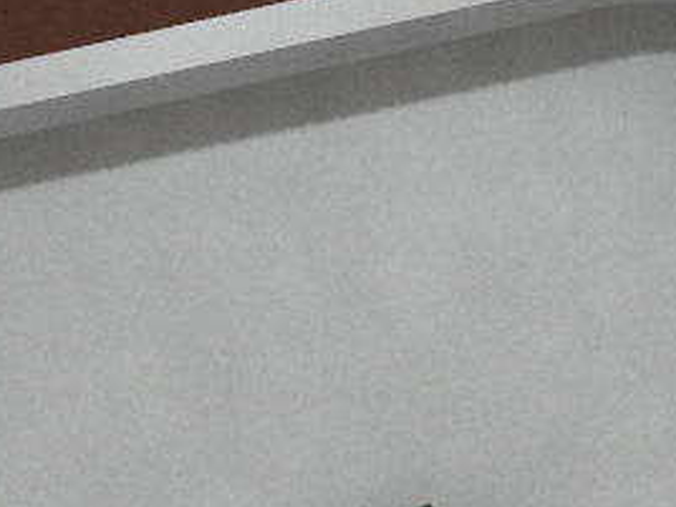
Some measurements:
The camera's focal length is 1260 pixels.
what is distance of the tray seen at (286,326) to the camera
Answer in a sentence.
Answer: The depth of the tray seen at (286,326) is 190 mm.
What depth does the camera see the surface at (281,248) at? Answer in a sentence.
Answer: From where the picture was taken, the surface at (281,248) is about 190 mm away.
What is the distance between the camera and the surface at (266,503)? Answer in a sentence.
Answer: The depth of the surface at (266,503) is 190 mm.
